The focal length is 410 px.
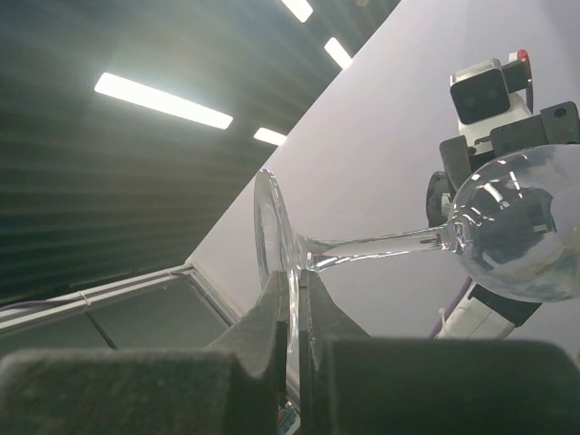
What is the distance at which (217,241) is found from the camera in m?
1.070

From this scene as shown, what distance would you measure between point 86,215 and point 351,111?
2.281 meters

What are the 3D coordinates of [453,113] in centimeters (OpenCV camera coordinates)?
(33.8, -21.4, 84.5)

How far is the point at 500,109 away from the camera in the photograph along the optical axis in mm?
340

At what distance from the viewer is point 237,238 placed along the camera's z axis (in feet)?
3.435

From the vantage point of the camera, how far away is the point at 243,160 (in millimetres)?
3517

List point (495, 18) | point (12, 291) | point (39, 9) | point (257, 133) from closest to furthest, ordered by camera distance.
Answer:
1. point (495, 18)
2. point (39, 9)
3. point (12, 291)
4. point (257, 133)

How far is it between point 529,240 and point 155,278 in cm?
90.8

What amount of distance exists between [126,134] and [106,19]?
741mm

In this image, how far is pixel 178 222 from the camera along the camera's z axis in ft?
11.631

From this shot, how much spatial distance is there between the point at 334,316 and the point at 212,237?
3.291 feet

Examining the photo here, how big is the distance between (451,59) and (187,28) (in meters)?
1.682

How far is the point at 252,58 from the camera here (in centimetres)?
265.0

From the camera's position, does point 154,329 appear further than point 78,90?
No

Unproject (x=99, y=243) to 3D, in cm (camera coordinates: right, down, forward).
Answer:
(-136.2, 18.9, 299.1)

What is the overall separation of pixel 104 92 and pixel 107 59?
0.490ft

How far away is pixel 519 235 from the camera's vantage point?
6.16 inches

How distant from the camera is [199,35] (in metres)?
2.230

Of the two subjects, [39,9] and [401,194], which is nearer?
[401,194]

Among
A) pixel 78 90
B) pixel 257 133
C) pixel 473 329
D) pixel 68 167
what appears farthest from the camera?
pixel 257 133

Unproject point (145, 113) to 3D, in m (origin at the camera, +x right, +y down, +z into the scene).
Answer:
(-0.826, -0.591, 2.395)

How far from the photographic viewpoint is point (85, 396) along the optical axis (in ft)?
0.102

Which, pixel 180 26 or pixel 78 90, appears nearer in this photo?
pixel 78 90
